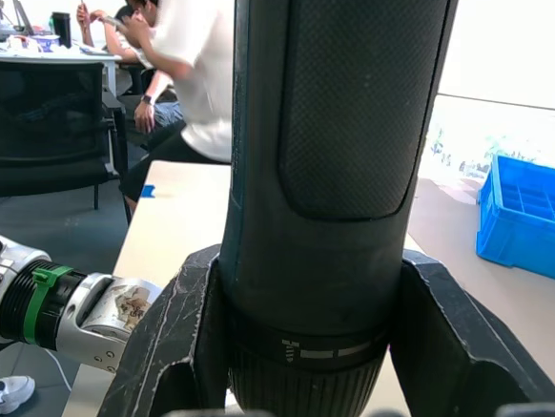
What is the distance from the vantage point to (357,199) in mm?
61

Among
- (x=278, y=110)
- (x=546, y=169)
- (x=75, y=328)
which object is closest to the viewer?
(x=278, y=110)

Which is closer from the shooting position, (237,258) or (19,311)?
(237,258)

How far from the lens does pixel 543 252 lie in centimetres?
47.0

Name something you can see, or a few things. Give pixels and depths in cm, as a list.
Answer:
- electric screwdriver (340, 158): 5.8 cm

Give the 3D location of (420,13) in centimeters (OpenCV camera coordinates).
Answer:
(2.0, -2.8, 5.3)

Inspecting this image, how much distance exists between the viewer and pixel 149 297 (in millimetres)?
260

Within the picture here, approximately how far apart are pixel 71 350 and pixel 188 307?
223 mm

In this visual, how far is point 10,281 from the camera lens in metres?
0.235

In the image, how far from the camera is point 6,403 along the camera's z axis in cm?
85.2

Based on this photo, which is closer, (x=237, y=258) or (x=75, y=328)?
(x=237, y=258)

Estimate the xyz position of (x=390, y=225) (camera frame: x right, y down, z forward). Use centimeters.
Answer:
(2.0, 0.3, 6.5)

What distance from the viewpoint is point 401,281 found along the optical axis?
0.257ft

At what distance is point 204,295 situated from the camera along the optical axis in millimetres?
67

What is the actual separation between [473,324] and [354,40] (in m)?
0.048

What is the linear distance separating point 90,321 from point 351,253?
228 millimetres

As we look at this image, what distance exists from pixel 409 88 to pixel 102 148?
4.613ft

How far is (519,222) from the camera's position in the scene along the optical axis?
468mm
